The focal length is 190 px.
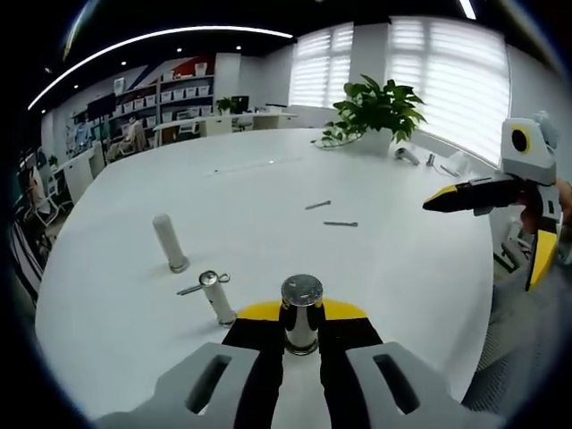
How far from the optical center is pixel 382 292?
0.18 m

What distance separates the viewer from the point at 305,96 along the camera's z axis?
322.4cm

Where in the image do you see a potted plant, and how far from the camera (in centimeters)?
(375, 111), 63.1 centimeters

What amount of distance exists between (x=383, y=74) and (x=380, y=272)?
2.81m

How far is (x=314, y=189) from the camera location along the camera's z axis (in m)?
0.38

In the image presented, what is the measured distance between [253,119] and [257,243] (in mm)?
4019

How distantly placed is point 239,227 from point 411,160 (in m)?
0.81

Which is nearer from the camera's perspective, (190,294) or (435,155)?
(190,294)

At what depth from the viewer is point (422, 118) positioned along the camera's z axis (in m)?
0.56

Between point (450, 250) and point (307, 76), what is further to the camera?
point (307, 76)

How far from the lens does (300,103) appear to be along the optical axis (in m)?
3.37

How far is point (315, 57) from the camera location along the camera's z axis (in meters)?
2.64

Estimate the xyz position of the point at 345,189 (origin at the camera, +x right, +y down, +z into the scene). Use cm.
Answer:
(10.0, -6.1, 39.2)

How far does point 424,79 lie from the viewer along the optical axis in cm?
143.9

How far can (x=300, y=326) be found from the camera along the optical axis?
3.46 inches

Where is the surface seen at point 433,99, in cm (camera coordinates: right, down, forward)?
(159.8, -140.3, 147.3)

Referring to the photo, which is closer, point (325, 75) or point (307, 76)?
point (325, 75)

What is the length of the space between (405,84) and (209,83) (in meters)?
4.42
